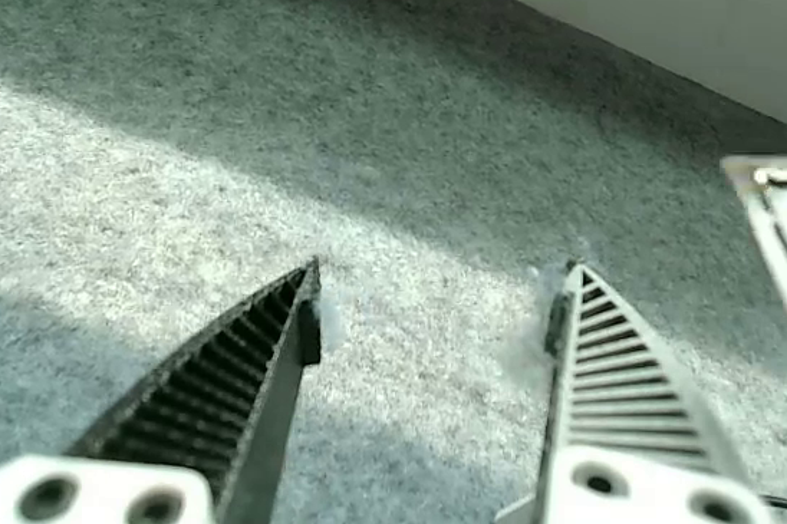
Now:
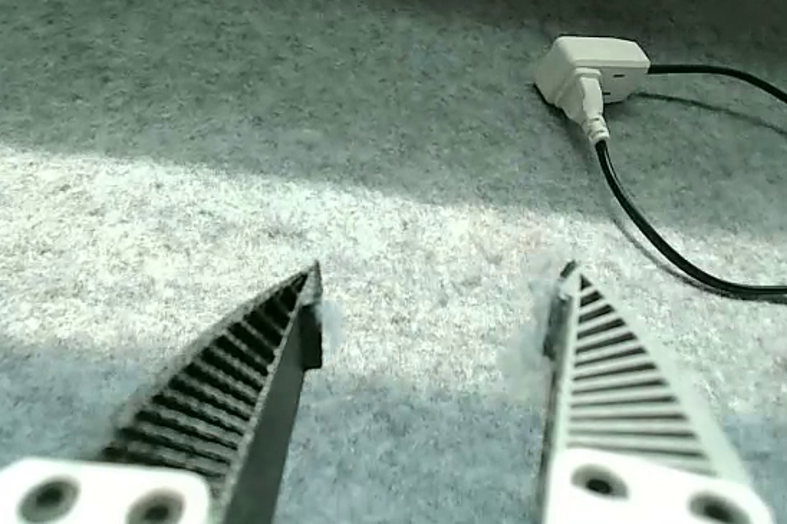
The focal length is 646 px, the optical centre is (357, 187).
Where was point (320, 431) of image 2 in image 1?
[339, 469]
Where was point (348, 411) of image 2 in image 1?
[365, 456]
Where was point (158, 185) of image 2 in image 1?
[222, 189]
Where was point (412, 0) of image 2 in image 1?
[481, 63]
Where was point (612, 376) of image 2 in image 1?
on the gripper
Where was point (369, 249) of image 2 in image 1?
[409, 298]
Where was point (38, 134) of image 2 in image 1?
[117, 111]
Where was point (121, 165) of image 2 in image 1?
[190, 161]
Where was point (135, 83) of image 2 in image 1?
[214, 83]
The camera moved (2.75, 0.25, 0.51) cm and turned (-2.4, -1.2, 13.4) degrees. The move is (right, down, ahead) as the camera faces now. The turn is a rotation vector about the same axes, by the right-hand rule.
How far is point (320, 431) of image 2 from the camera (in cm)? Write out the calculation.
Match in image 1: (339, 469)
Lens distortion: small
Without the rotation = (339, 469) rotated by (2.4, 1.2, -13.4) degrees = (414, 433)
Disparity in x = 414 - 320 = 94 px
Pixels from centre = 414 - 357 = 57 px
Depth = (focal length * move right - pixels from centre * move ahead) / disparity = (646 * 2.75 - 57 * 0.51) / 94 = (1776.5 - 29.07) / 94 = 1747.43 / 94 = 18.6 cm
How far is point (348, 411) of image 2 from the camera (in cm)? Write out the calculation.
Match in image 1: (365, 456)
Lens distortion: small
Without the rotation = (365, 456) rotated by (2.4, 1.2, -13.4) degrees = (436, 415)
Disparity in x = 436 - 348 = 88 px
Pixels from centre = 436 - 357 = 79 px
Depth = (focal length * move right - pixels from centre * move ahead) / disparity = (646 * 2.75 - 79 * 0.51) / 88 = (1776.5 - 40.29) / 88 = 1736.21 / 88 = 19.7 cm
